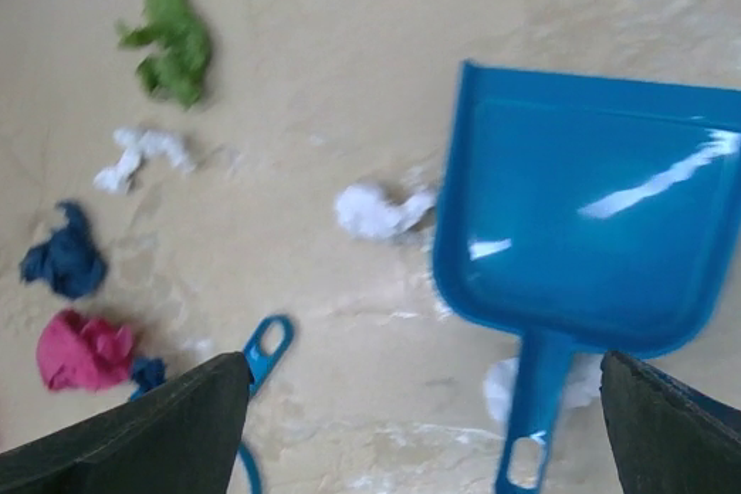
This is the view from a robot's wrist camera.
How far apart sideways are the gripper tips and the blue dustpan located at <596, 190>, and in what direction (centimetres)? Positive means right.
7.4
Sideways, where's the pink wad located at <85, 345> compared to the fingertips (centimetres)? Count right as positive.
-18.6
What's the camera's distance to the pink wad located at <85, 345> (centimetres)?
33.8
